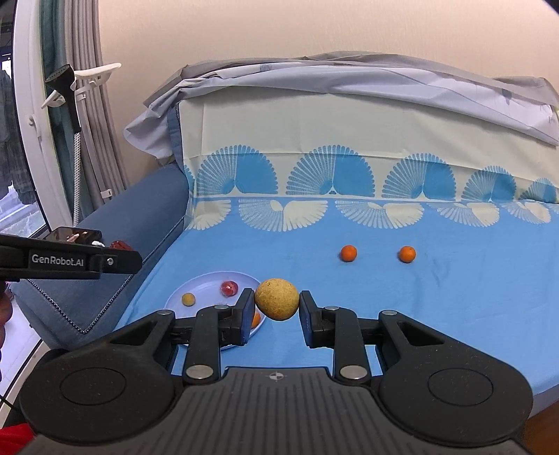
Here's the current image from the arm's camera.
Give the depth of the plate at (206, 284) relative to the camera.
By my estimate, the plate at (206, 284) is 52.4 cm from the camera.

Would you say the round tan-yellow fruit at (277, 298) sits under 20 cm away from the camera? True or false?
true

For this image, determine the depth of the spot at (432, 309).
In camera coordinates, the spot at (432, 309) has a depth of 39.9 cm.

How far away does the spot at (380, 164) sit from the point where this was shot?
From the lens, the spot at (380, 164) is about 74.1 cm away.

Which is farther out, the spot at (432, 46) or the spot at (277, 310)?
Comparing how far the spot at (432, 46) and the spot at (277, 310) are from the camera, the farther is the spot at (432, 46).

